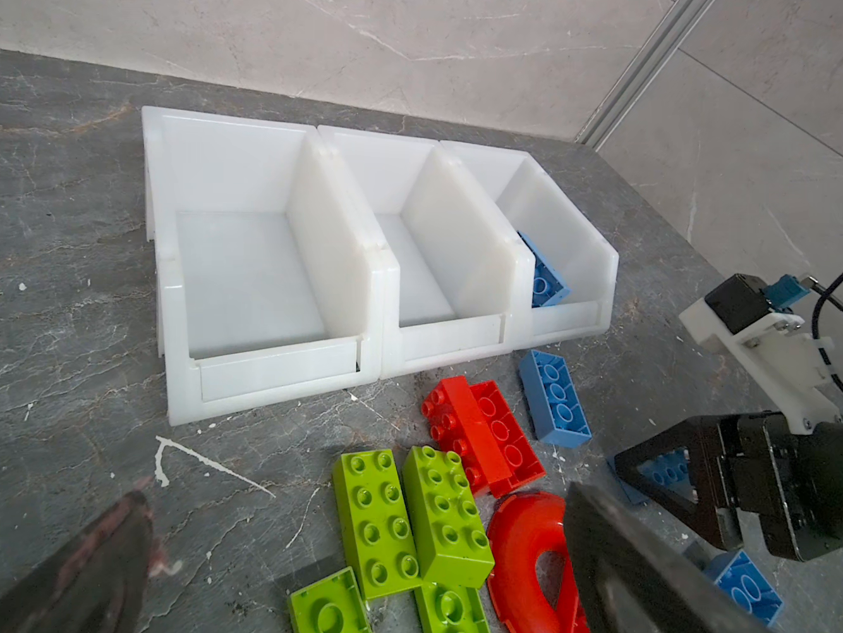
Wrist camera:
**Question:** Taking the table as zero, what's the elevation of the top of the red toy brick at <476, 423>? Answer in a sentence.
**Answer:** Measured up from the table, the highest point of the red toy brick at <476, 423> is at 3.2 centimetres.

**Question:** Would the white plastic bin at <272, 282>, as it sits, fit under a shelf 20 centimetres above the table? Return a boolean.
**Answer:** True

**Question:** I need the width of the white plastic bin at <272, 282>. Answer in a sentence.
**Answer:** The breadth of the white plastic bin at <272, 282> is about 12.3 centimetres.

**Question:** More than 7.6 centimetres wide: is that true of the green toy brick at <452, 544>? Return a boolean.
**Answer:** False

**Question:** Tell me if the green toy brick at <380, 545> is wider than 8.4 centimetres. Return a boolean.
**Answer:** False

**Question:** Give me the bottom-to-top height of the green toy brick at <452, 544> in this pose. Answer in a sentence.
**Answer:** The green toy brick at <452, 544> stands 4.2 centimetres high.

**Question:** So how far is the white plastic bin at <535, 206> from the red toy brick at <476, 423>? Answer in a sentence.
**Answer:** As the crow flies, the white plastic bin at <535, 206> to the red toy brick at <476, 423> is 24.6 centimetres.

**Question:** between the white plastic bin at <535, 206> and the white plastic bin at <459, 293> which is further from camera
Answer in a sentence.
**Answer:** In terms of distance to the camera, between the white plastic bin at <535, 206> and the white plastic bin at <459, 293> the larger belongs to the white plastic bin at <535, 206>.

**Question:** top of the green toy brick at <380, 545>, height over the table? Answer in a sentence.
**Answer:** The top of the green toy brick at <380, 545> is 2.3 centimetres above the table.

